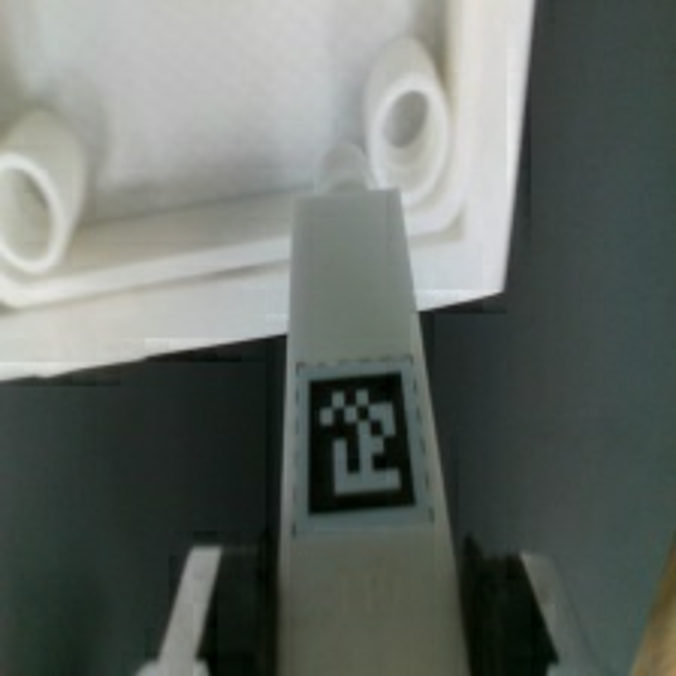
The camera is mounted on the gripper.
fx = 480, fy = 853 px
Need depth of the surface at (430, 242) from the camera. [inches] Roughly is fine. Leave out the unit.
9
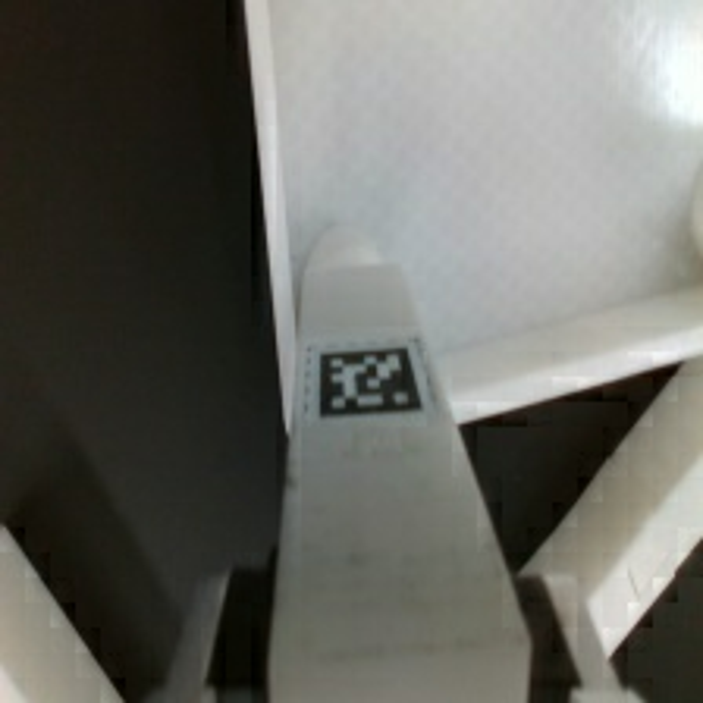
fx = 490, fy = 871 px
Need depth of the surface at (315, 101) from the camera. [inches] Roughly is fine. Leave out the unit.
7
